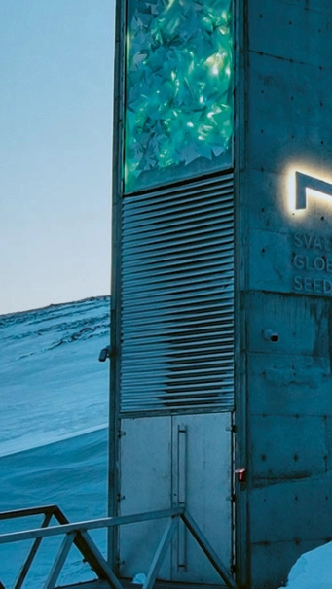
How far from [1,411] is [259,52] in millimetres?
20017

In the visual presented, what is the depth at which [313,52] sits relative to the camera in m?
12.0

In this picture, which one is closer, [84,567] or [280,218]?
[280,218]

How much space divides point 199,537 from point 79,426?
14159 mm

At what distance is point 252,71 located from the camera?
37.4 feet

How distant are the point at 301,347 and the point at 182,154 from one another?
8.14ft

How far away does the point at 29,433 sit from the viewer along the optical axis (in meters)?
25.6

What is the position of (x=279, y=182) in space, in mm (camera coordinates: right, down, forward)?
(1211, -1195, 11478)

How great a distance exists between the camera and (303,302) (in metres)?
11.4

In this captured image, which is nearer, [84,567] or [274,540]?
[274,540]

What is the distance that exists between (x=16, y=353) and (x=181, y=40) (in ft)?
99.1

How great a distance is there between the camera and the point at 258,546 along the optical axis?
10.7m

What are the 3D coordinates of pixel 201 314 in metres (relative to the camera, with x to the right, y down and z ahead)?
(0.37, 0.21, 11.36)

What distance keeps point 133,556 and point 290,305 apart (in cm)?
318

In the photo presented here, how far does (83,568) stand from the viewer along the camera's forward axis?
15718 mm

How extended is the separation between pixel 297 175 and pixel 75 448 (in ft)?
38.4

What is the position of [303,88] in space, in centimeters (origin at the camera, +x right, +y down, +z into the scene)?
(150, -225, 1183)

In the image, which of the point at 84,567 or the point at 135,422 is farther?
the point at 84,567

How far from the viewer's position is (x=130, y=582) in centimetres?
1136

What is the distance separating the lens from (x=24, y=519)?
741 inches

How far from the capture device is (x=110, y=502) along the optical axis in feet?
39.5
